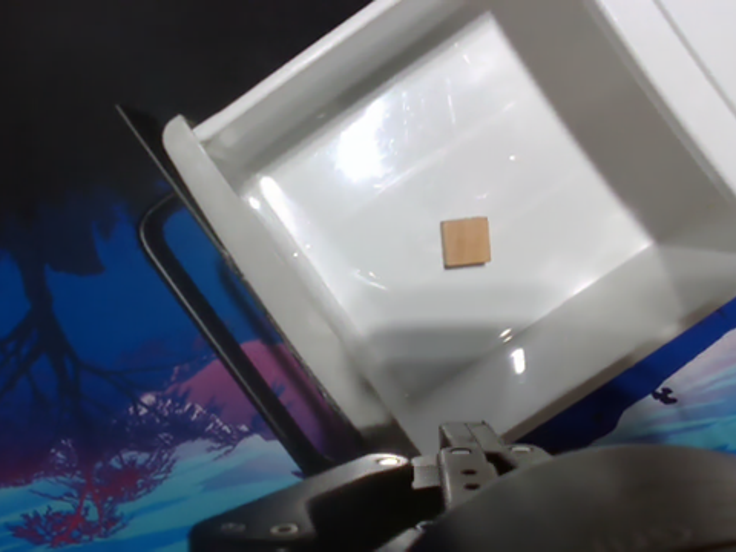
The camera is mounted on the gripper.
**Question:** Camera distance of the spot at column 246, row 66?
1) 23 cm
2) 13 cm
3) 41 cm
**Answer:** 3)

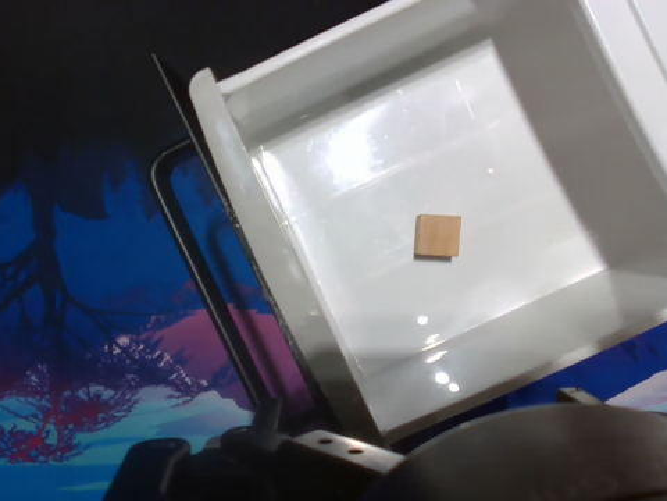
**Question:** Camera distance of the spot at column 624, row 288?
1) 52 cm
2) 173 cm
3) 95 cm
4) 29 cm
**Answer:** 4)

